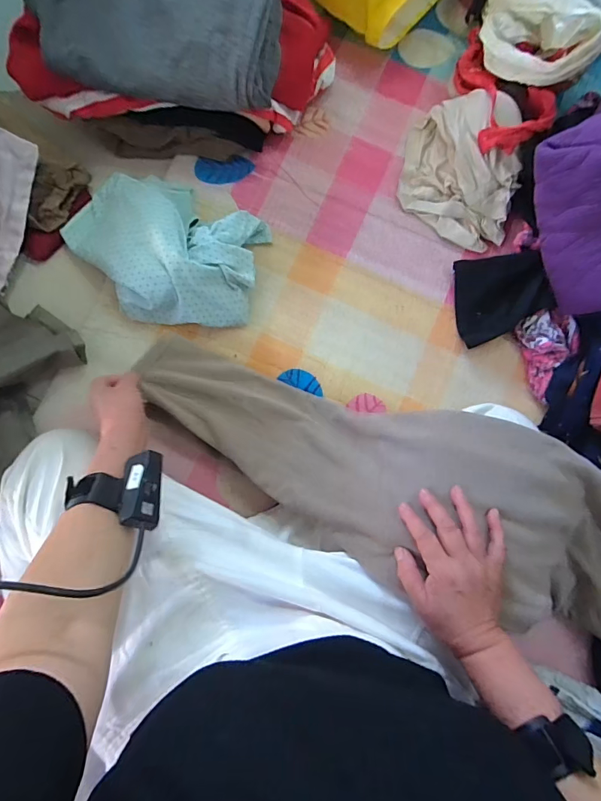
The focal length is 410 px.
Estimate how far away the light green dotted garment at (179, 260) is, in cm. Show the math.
Opposite edges: (62, 228), (253, 288)
Physical size ≈ 28.7 cm
Apparent size = √((253 - 62)² + (288 - 228)²) = 200 px
Distance from the camera = focal length × physical size / apparent size = 410 × 28.7 / 200 = 58.8 cm
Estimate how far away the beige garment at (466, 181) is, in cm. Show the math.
Opposite edges: (476, 90), (476, 253)
Physical size ≈ 24.9 cm
Apparent size = 253 - 90 = 163 px
Distance from the camera = focal length × physical size / apparent size = 410 × 24.9 / 163 = 62.6 cm
